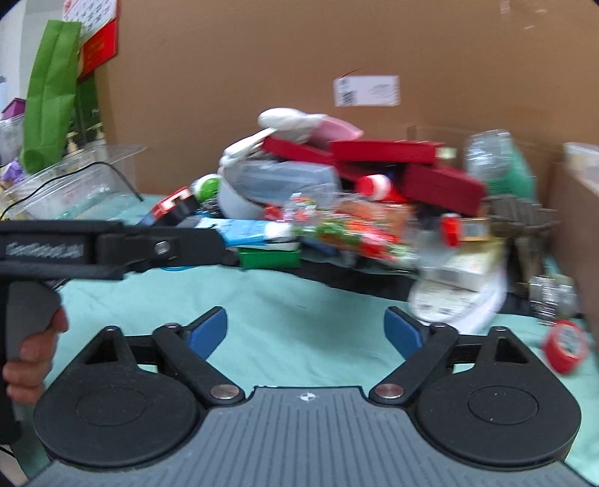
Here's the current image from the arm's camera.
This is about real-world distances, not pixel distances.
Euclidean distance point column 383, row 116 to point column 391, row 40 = 10.8 cm
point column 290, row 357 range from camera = 20.2 cm
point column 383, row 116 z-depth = 33.8 cm
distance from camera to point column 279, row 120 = 27.1 cm
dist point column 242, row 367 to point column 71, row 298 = 25.6 cm
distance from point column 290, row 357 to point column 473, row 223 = 20.9 cm
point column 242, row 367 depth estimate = 19.2 cm
